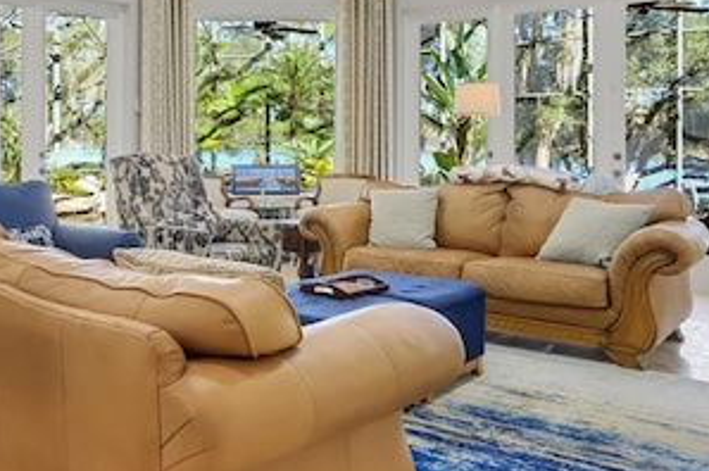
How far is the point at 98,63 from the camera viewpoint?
6.88 meters

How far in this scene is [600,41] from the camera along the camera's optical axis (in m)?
6.77

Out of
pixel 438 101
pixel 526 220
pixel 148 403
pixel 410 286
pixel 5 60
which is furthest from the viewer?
pixel 438 101

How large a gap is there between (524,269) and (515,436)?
53.0 inches

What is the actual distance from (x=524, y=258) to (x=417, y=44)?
10.5 ft

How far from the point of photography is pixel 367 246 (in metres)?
5.28

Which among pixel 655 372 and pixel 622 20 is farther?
pixel 622 20

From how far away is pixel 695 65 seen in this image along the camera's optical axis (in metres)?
6.48

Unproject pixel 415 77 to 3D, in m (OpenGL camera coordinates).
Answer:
(0.54, 1.46, -7.62)

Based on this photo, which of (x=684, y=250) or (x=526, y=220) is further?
(x=526, y=220)

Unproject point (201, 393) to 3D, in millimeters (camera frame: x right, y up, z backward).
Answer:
(-289, -292, -1552)

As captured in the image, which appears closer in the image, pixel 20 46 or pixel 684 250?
pixel 684 250

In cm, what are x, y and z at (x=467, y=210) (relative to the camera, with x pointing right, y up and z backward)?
(68, 17, -529)

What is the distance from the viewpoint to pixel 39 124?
21.2 feet

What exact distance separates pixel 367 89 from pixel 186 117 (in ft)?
5.46

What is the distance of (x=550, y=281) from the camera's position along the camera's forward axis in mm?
4413

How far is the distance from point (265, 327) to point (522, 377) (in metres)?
2.60

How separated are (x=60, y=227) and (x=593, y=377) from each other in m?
2.94

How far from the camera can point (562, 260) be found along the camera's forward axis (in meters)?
4.64

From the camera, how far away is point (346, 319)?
6.68 ft

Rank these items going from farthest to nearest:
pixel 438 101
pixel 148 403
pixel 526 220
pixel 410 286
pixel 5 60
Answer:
1. pixel 438 101
2. pixel 5 60
3. pixel 526 220
4. pixel 410 286
5. pixel 148 403

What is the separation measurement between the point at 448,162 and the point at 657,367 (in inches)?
138

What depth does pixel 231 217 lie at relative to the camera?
593 cm
